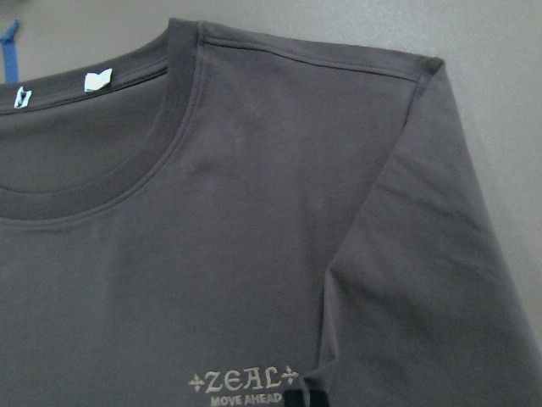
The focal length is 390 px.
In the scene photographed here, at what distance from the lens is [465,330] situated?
181 mm

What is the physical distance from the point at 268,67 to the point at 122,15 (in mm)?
109

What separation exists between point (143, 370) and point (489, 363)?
16.9 cm

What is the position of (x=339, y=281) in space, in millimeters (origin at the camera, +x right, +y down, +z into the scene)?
(34, 40, 196)

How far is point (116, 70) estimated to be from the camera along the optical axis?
0.248 metres

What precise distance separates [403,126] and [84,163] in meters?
0.188

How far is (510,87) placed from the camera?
20.4 cm

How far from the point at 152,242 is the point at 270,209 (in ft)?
0.227

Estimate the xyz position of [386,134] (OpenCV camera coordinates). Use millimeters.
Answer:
(61, -36, 210)

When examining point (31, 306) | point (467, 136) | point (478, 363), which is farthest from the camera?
point (31, 306)

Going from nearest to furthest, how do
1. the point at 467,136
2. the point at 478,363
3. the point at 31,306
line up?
the point at 478,363 → the point at 467,136 → the point at 31,306

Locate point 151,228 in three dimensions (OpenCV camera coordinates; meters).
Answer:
(-0.068, 0.015, 0.222)

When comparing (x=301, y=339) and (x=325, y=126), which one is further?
(x=325, y=126)

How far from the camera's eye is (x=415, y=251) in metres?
0.193

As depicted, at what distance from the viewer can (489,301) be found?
0.182m

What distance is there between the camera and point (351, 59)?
8.78 inches

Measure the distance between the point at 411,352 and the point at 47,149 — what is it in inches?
9.42

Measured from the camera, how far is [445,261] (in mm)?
190

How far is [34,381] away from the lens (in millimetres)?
214

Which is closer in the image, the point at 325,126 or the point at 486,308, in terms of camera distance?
the point at 486,308

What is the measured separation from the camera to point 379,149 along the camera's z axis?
208mm

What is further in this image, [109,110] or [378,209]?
[109,110]

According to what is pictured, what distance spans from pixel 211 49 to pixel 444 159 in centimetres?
15.0
